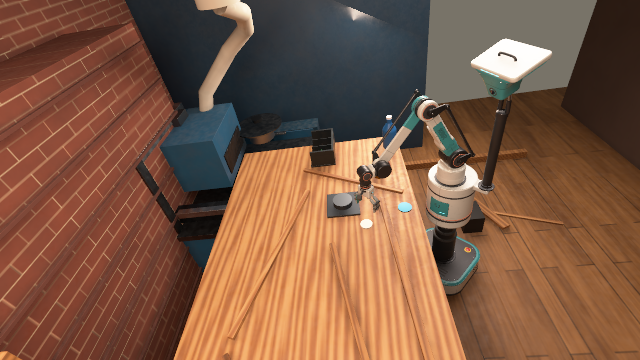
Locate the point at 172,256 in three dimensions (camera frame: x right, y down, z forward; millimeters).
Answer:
(-1105, 573, 2408)

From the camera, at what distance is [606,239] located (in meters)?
2.61

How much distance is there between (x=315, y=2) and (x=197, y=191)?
2.05m

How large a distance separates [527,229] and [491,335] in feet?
3.56

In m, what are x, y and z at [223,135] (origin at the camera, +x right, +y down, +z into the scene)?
(-0.769, -0.355, 2.564)

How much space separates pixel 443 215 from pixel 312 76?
2.09 m

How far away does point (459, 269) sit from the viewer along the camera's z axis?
238.1 centimetres

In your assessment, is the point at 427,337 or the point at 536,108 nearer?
the point at 427,337

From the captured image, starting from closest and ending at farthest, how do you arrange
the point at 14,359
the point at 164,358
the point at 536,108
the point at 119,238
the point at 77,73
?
the point at 14,359 < the point at 77,73 < the point at 119,238 < the point at 164,358 < the point at 536,108

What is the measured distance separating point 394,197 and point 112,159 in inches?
70.06

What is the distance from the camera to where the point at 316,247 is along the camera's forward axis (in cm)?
195.6

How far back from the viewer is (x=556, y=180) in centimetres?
318.8

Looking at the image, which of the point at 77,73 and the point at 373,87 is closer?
the point at 77,73

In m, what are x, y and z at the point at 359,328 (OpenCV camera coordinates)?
(0.185, 0.697, 1.508)

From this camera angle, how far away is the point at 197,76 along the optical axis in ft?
11.30

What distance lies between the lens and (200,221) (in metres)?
2.59

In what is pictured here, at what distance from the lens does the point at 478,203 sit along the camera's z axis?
3056 millimetres

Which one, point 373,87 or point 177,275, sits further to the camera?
point 373,87

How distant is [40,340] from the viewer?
1.39 m

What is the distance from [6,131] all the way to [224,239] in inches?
47.12

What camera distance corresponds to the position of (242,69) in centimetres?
338.9

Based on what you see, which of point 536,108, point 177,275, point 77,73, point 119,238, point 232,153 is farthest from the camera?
point 536,108

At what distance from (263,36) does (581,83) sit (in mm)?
3682
